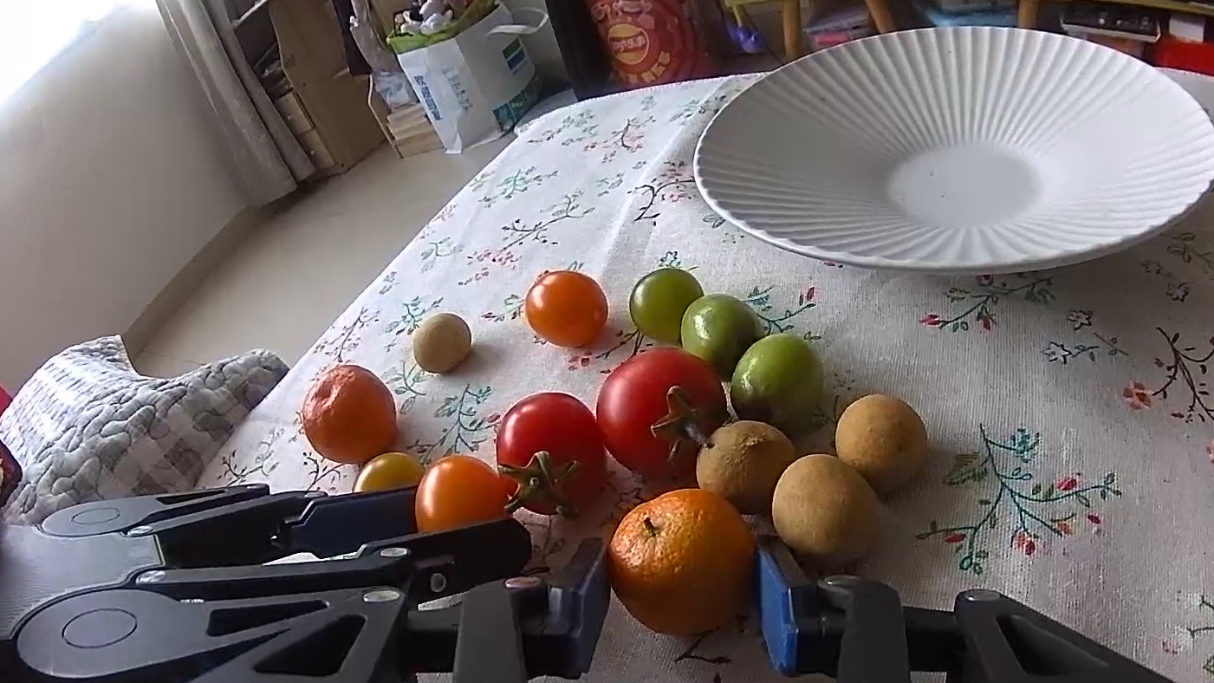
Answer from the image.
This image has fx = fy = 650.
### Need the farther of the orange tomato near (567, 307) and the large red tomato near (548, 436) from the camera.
the orange tomato

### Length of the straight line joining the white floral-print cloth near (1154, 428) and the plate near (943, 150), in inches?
6.5 in

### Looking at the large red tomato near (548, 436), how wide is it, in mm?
31 mm

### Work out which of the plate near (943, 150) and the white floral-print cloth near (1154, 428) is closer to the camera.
the white floral-print cloth

